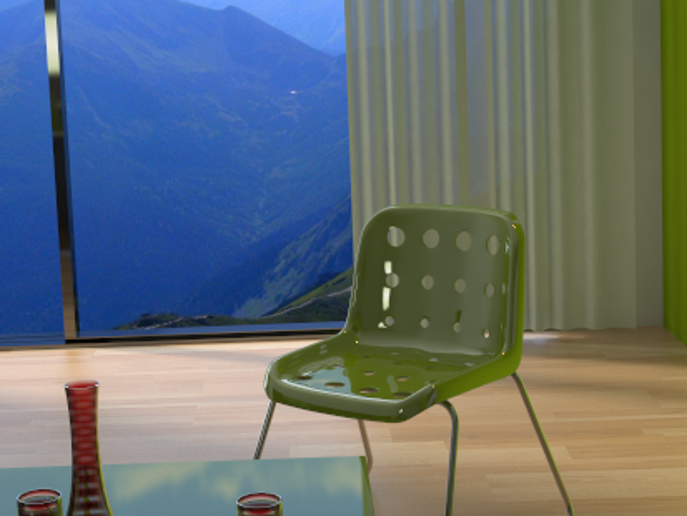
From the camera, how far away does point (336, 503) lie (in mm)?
2740

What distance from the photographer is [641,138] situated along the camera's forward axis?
18.0 ft

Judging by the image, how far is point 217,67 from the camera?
11.5 metres

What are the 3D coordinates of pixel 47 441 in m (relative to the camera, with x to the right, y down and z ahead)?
(-0.88, 0.55, 4.36)

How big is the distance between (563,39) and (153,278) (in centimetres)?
697

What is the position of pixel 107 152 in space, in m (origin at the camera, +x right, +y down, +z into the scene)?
(-1.87, -0.84, 11.58)

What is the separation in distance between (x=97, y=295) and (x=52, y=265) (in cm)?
43

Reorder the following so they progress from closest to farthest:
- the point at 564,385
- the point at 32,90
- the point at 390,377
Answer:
the point at 390,377
the point at 564,385
the point at 32,90

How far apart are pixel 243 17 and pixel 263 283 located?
6.98 ft

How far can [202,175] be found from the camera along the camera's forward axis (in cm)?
1168

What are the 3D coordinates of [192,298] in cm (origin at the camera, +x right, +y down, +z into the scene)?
(-122, 33, 1185)

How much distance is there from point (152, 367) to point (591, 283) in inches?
63.6

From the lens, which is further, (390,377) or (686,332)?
(686,332)

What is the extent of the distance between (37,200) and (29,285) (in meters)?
0.69

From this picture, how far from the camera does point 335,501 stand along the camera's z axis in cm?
275

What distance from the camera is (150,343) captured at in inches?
219

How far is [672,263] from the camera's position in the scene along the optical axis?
5.42 metres

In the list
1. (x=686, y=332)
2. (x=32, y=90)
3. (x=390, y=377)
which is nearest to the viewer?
(x=390, y=377)

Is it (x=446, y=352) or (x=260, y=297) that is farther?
(x=260, y=297)

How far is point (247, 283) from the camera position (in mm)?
11848

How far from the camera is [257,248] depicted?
11.8 metres

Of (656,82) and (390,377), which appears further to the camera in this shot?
(656,82)

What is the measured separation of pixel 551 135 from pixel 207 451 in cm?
189
